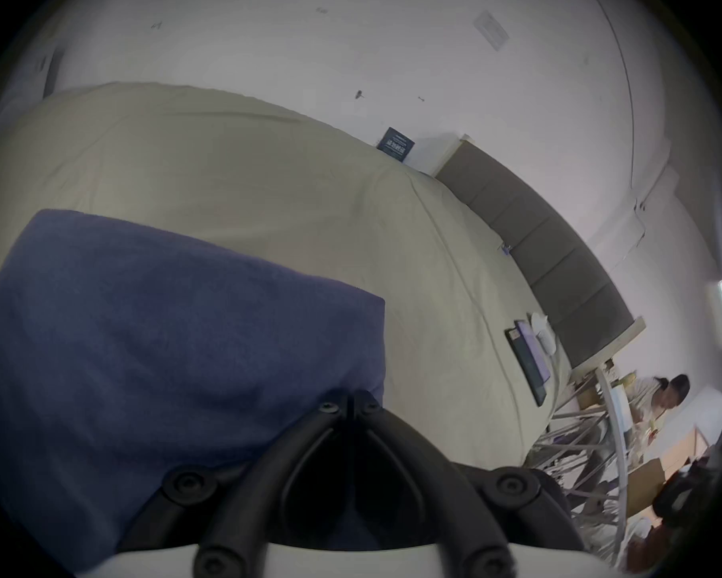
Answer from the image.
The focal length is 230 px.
Depth reading at the spot at pixel (419, 179)?
77.1 centimetres.
Along the viewing direction, how far away is the spot at pixel (542, 209)?
64.7 centimetres.
What's the depth to the spot at pixel (423, 150)?
106.9 centimetres.
Compute the norm of the vector from the spot at pixel (339, 139) to the spot at pixel (320, 97).
42.8 centimetres.
Depth reading at the spot at pixel (320, 97)?
72.8 centimetres.
I need the actual distance from the spot at pixel (334, 157) to the spot at pixel (423, 150), not the on-screen one.
92.3 centimetres.
Tell me how far it is between the spot at pixel (419, 179) and the spot at pixel (223, 145).
71.4 centimetres.
Is the gap between the camera and the spot at pixel (334, 157) smaller than 100 centimetres?
Yes.
